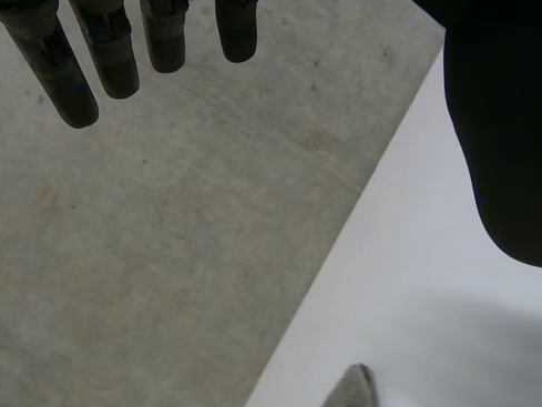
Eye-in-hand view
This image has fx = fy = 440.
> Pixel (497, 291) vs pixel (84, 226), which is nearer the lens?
In the comparison between pixel (497, 291) and pixel (84, 226), the closer to the camera is pixel (497, 291).
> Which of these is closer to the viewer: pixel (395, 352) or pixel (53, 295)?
Of pixel (395, 352) and pixel (53, 295), the shallower in depth is pixel (395, 352).
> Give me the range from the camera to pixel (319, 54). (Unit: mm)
From the viewpoint of this photo, pixel (319, 54) is 704mm away.
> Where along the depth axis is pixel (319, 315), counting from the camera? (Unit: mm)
Relative to the camera, pixel (319, 315) sits at a depth of 587mm.
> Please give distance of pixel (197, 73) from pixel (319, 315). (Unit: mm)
Between pixel (197, 73) and pixel (319, 315), the distance is 399mm.
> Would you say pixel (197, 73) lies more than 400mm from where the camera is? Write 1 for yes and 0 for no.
1
